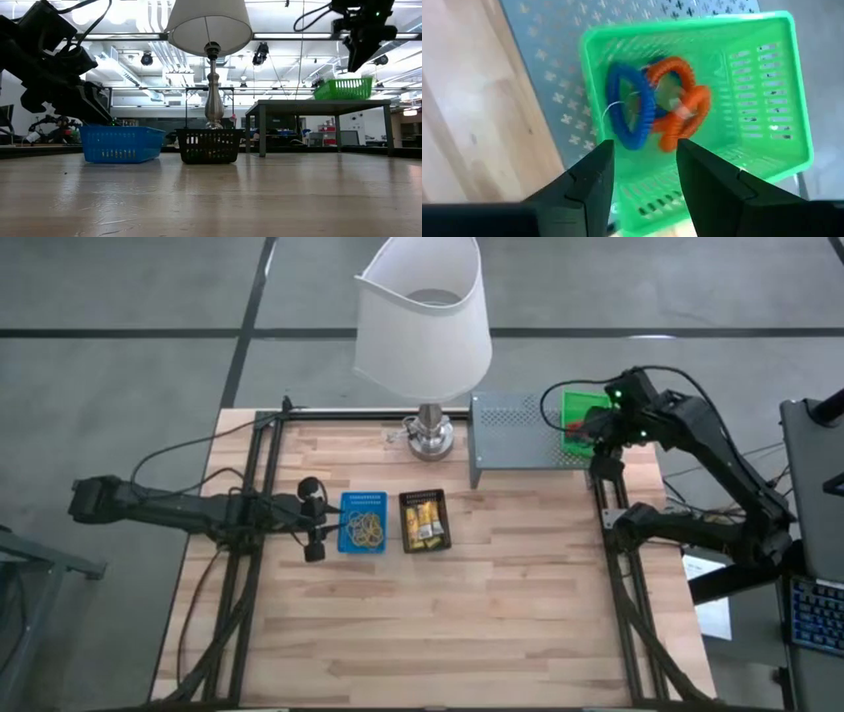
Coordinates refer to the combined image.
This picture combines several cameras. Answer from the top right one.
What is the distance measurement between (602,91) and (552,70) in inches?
1.56

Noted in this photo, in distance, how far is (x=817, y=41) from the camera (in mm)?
1180

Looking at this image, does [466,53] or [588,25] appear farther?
[466,53]

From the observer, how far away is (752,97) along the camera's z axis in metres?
0.24

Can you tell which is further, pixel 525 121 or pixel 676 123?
pixel 525 121

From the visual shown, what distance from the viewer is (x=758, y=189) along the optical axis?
0.06 meters

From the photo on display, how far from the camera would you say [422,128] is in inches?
10.00

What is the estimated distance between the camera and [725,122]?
247 mm

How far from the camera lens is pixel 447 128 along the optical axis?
0.26 m

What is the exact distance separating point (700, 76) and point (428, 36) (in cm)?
28.4

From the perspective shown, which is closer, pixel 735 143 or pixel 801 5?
pixel 735 143

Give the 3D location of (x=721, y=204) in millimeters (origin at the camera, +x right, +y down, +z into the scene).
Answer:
(24, 23, 68)

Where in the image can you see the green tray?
(758, 75)

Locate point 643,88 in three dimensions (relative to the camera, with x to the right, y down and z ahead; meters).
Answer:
(0.008, -0.023, 0.184)

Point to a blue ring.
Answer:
(633, 109)

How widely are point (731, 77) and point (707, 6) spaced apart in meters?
0.07

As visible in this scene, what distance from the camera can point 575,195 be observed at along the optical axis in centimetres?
6.3

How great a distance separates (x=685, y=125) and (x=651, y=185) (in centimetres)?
5.7

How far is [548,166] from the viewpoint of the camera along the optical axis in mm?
302
